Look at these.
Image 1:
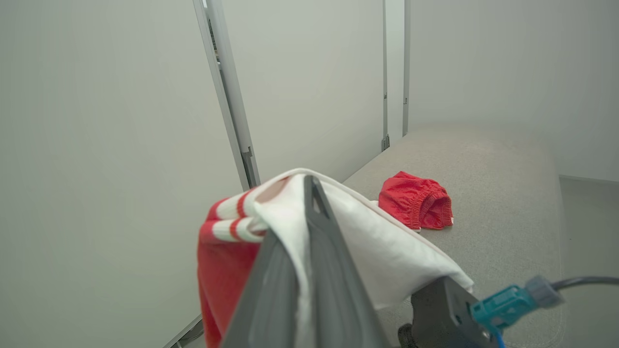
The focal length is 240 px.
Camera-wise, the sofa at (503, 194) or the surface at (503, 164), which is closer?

the sofa at (503, 194)

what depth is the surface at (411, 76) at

124.9 cm

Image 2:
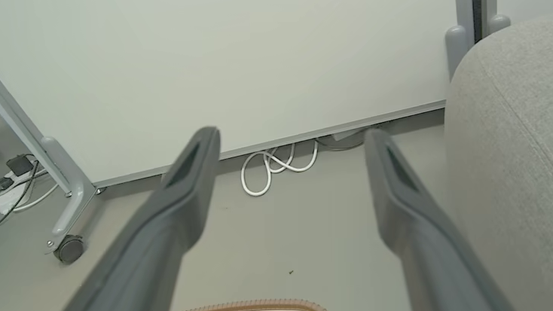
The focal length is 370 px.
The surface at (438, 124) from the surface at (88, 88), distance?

78.9 cm

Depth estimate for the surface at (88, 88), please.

81.1 cm

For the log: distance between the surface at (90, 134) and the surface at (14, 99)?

17.6 cm

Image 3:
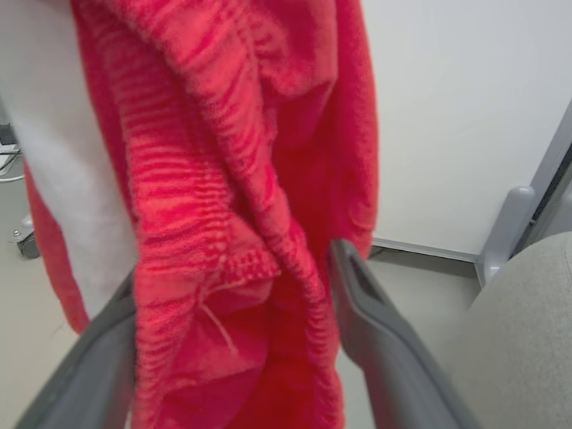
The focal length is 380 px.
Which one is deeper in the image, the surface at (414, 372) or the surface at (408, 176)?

the surface at (408, 176)

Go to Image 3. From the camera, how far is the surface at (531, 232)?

69.7 cm

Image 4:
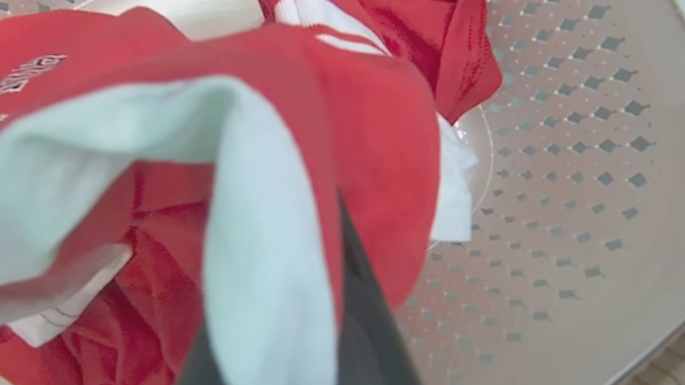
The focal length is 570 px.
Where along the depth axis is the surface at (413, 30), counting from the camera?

23.9 cm

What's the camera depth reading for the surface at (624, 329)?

16.9 cm

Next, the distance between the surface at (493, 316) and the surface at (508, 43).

12.3 cm

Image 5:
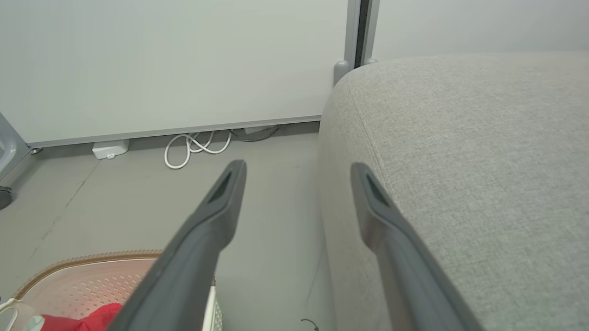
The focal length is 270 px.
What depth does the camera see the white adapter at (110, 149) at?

80.8 cm

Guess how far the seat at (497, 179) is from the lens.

19.9 cm

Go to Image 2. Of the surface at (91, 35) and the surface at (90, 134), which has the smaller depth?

the surface at (91, 35)

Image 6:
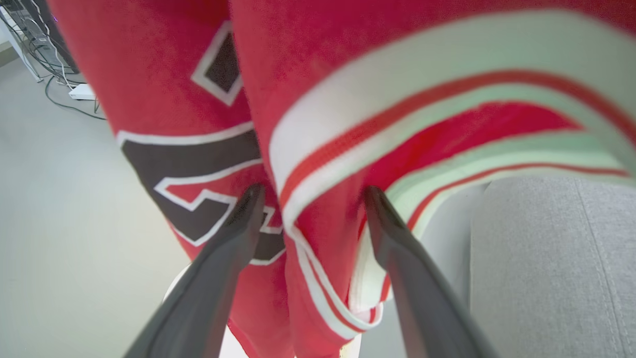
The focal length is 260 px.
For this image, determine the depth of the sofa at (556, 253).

25.2 cm

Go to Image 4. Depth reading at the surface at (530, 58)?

24.7 cm

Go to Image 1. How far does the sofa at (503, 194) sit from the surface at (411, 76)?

87.1 cm

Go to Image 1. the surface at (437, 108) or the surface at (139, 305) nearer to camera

the surface at (139, 305)

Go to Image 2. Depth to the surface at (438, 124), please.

83.4 cm

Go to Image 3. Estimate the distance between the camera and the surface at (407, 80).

59.5 cm

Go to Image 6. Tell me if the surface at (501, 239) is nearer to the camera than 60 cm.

yes

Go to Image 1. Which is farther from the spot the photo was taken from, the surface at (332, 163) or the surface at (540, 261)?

the surface at (332, 163)

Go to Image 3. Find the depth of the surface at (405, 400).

6.3 cm

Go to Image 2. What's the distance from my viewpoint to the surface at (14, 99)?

84.4 cm

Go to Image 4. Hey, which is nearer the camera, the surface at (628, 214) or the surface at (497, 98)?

the surface at (628, 214)

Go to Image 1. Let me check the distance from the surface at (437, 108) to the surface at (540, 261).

98.0 cm

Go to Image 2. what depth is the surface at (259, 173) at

92.1 cm

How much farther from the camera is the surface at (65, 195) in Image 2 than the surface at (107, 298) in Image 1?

64.0 cm

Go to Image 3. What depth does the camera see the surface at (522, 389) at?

32.6 cm

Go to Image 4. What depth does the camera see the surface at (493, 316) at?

20.9 cm

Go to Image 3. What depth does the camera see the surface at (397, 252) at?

86.7 cm

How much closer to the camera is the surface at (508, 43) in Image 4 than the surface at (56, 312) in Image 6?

29.1 cm

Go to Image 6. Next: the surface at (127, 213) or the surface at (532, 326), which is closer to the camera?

the surface at (532, 326)

